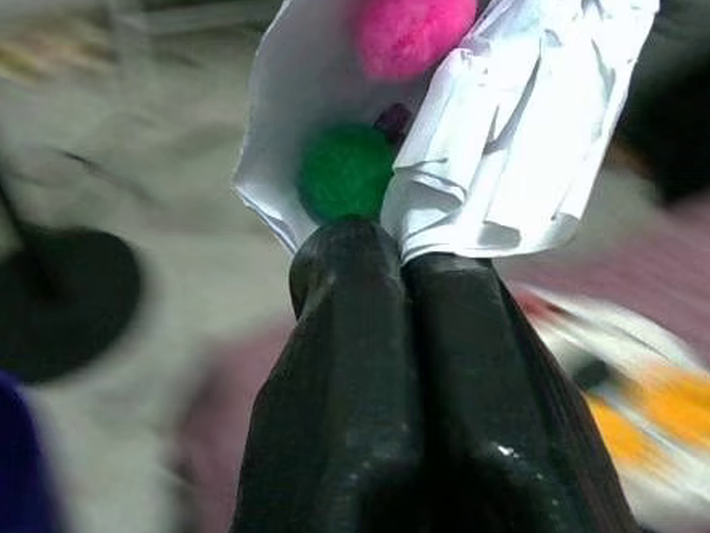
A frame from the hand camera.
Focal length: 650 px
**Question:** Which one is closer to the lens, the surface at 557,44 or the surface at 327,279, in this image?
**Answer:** The surface at 327,279.

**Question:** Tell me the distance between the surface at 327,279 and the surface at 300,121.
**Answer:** 3.8 cm.

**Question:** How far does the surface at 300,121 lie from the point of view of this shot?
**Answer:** 10.6 cm.

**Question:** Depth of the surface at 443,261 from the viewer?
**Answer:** 8.8 cm.

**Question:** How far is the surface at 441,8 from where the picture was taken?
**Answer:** 9.6 cm.

